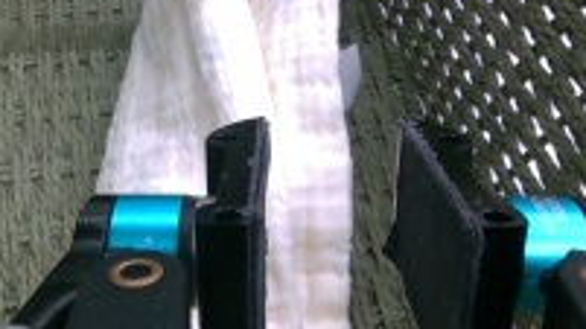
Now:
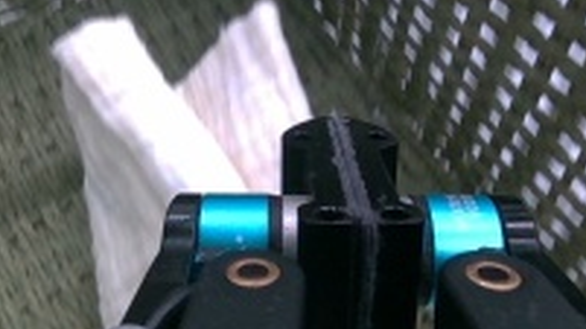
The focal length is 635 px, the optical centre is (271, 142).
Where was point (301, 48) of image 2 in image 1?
[352, 12]
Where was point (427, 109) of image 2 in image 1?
[437, 87]
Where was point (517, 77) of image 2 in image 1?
[514, 60]
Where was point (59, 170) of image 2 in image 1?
[117, 29]
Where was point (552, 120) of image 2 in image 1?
[531, 101]
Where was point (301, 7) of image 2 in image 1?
out of view
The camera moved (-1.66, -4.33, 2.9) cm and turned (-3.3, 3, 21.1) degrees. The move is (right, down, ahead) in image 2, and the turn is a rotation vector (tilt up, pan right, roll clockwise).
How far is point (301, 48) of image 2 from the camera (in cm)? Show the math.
Same point in image 1: (352, 12)
Lens distortion: small
Without the rotation = (352, 12) rotated by (3.3, -3, -21.1) degrees = (261, -40)
Parallax in y = -40 - 48 = -88 px
Pixels from centre = -40 - 142 = -182 px
Depth = (focal length × move down - pixels from centre × move ahead) / parallax = (635 × (-4.33) - (-182) × 2.9) / (-88) = (-2749.55 - (-527.8)) / (-88) = -2221.75 / (-88) = 25.2 cm
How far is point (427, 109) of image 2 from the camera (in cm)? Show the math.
Same point in image 1: (437, 87)
Lens distortion: small
Without the rotation = (437, 87) rotated by (3.3, -3, -21.1) degrees = (367, 1)
Parallax in y = 1 - 109 = -108 px
Pixels from centre = 1 - 142 = -141 px
Depth = (focal length × move down - pixels from centre × move ahead) / parallax = (635 × (-4.33) - (-141) × 2.9) / (-108) = (-2749.55 - (-408.9)) / (-108) = -2340.65 / (-108) = 21.7 cm
